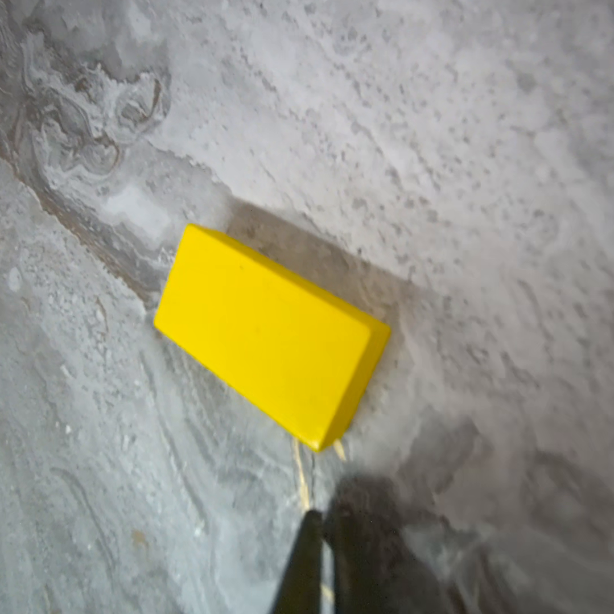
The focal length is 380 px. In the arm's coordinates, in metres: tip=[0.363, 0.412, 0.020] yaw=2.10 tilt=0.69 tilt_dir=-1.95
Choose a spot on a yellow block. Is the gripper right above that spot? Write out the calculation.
Yellow block: pixel (268, 332)
Where the gripper would land: (333, 532)
Offset right in the picture ≈ -0.010 m
Offset up in the picture ≈ 0.046 m
Picture right, in the arm's axes = (cos(yaw), sin(yaw)) = (cos(2.10), sin(2.10)) = (-0.505, 0.863)
Picture up, in the arm's axes = (-sin(yaw), cos(yaw)) = (-0.863, -0.505)
Move = offset right * picture right + offset up * picture up = -0.010 * (-0.505, 0.863) + 0.046 * (-0.863, -0.505) = (-0.035, -0.032) m
Goal = tip + move = (0.363, 0.412) + (-0.035, -0.032) = (0.328, 0.380) m
Distance to move = sqrt((-0.035)^2 + (-0.032)^2) = 0.047 m
Lined up (within 0.02 m)? 0.047 >= 0.02, so no
